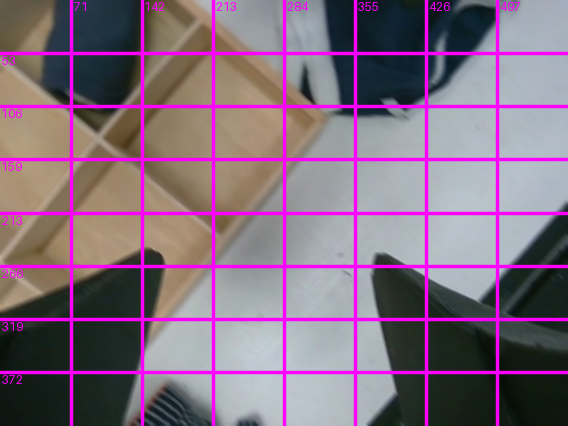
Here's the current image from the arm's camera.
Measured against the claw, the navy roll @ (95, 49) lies left.
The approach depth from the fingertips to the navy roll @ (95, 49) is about 0.167 m.
